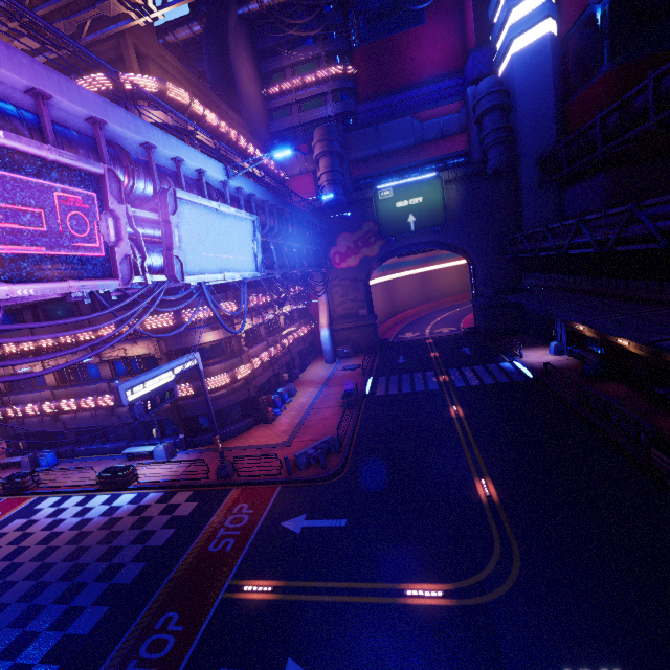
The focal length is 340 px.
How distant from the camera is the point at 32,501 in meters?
20.3

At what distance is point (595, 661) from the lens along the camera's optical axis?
26.2ft

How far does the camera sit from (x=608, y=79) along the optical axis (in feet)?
81.8

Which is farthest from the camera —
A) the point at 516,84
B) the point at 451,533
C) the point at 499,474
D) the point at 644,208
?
the point at 516,84

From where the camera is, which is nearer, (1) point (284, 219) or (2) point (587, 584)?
(2) point (587, 584)

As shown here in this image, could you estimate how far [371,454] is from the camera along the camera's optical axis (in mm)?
18688

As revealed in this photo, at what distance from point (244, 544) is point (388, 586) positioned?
6.21 meters

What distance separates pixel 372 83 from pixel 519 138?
74.7 ft

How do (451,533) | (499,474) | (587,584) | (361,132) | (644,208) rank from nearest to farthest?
(587,584)
(451,533)
(499,474)
(644,208)
(361,132)

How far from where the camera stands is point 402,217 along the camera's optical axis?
37375 millimetres

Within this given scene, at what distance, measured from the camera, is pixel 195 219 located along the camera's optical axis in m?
12.4

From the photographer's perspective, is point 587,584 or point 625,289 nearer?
point 587,584

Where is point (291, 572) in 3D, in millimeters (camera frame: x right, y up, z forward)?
(-1559, -8510, 12023)

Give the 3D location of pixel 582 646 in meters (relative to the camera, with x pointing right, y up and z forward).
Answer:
(6.16, -7.74, 8.33)

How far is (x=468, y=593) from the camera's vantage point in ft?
33.3

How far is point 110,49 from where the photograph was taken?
21188mm

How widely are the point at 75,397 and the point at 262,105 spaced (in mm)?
42955

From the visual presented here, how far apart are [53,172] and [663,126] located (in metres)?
28.7

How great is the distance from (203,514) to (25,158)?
607 inches

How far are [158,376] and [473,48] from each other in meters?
47.1

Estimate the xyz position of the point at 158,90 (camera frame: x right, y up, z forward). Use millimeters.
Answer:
(-10531, 14594, 20000)

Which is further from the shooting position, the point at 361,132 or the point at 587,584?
the point at 361,132

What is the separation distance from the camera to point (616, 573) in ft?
32.6
